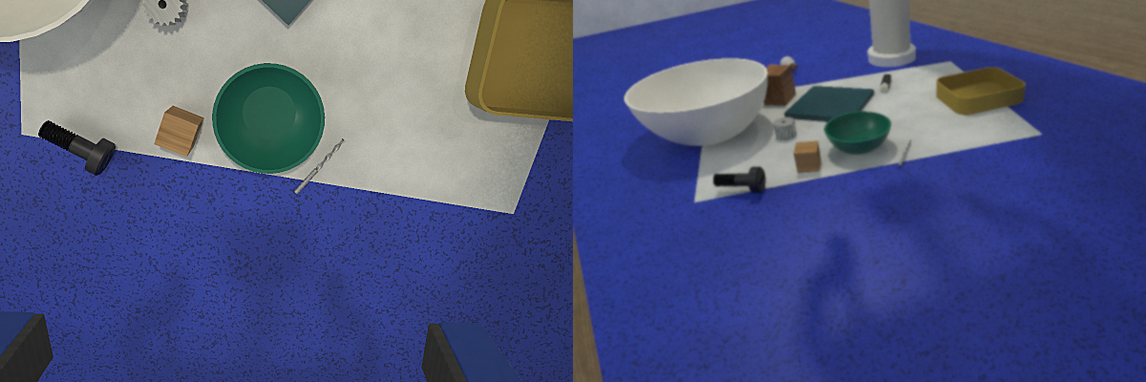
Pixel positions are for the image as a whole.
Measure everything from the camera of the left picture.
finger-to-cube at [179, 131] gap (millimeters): 251
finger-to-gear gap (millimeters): 274
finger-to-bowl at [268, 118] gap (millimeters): 265
